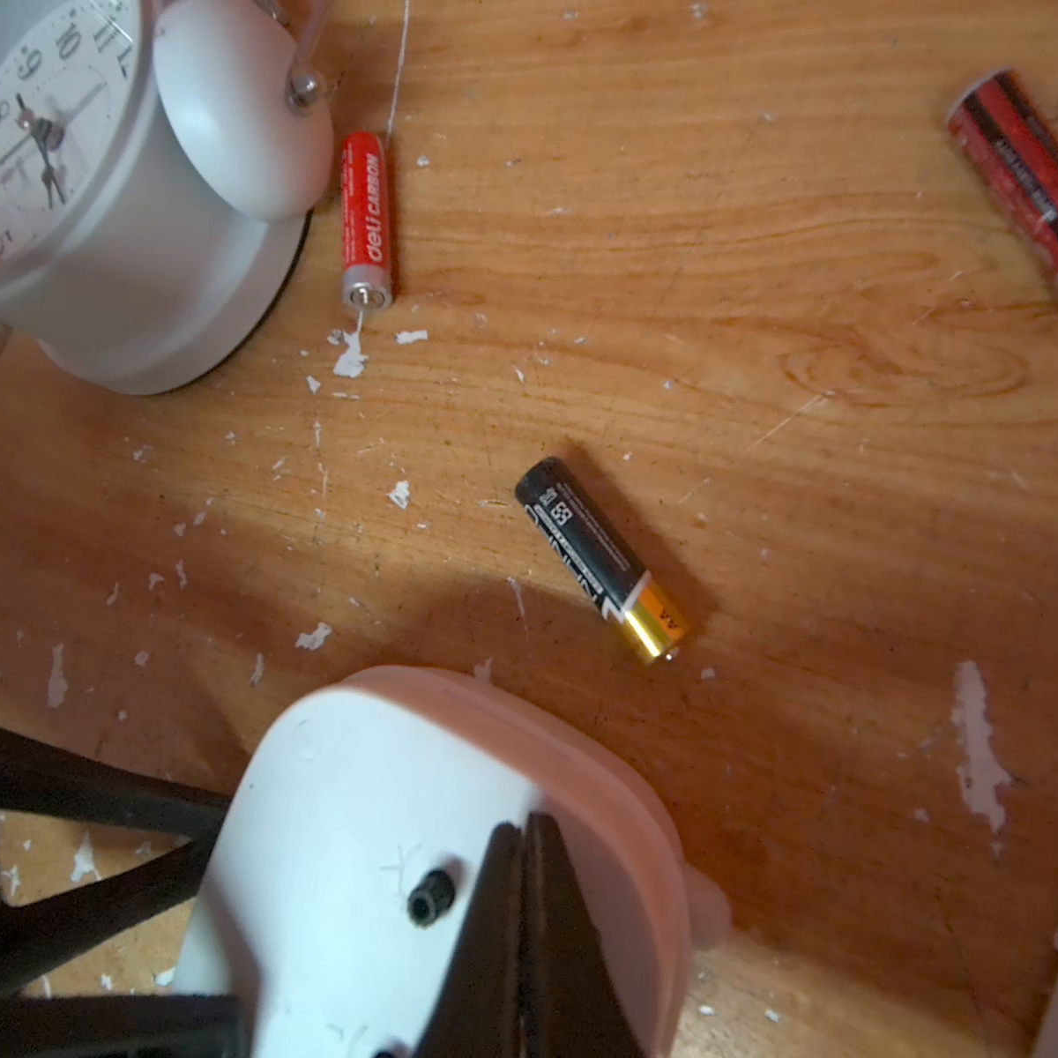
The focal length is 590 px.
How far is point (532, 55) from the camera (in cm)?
17.2
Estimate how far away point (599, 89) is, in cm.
16.3
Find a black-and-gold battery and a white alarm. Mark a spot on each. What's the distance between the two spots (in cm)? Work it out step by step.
Black-and-gold battery: pixel (595, 553), depth ≈ 12.9 cm
White alarm: pixel (114, 141), depth ≈ 14.2 cm
Offset in the image plane ≈ 14.6 cm
Depth offset = 14.2 - 12.9 = 1.3 cm
Total distance = sqrt(offset in the image plane^2 + depth offset^2) = sqrt(14.6^2 + 1.3^2) = 14.7 cm
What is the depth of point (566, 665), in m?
0.14
